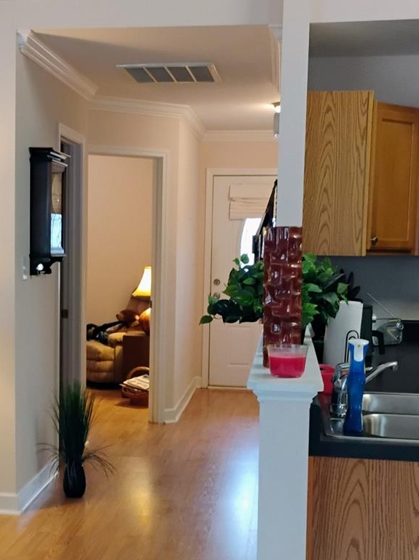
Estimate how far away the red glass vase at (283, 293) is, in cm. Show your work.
Edge pixels: (281, 226), (284, 378)
True span ≈ 42.5 cm
Apparent span = √((284 − 281)² + (378 − 226)²) = 152 px
Focal length ≈ 910 px
Depth = focal length × true span ÷ apparent span = 910 × 42.5 ÷ 152 = 254.4 cm
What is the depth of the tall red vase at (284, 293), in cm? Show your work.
Edge pixels: (284, 226), (283, 378)
True span ≈ 42.3 cm
Apparent span = √((284 − 283)² + (378 − 226)²) = 152 px
Depth = focal length × true span ÷ apparent span = 910 × 42.3 ÷ 152 = 253.2 cm
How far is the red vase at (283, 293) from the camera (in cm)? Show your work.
Edge pixels: (283, 226), (283, 378)
True span ≈ 42.5 cm
Apparent span = 378 − 226 = 152 px
Depth = focal length × true span ÷ apparent span = 910 × 42.5 ÷ 152 = 254.4 cm
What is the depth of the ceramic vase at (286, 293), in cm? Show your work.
Edge pixels: (282, 226), (285, 379)
True span ≈ 42.7 cm
Apparent span = √((285 − 282)² + (379 − 226)²) = 153 px
Depth = focal length × true span ÷ apparent span = 910 × 42.7 ÷ 153 = 254.0 cm
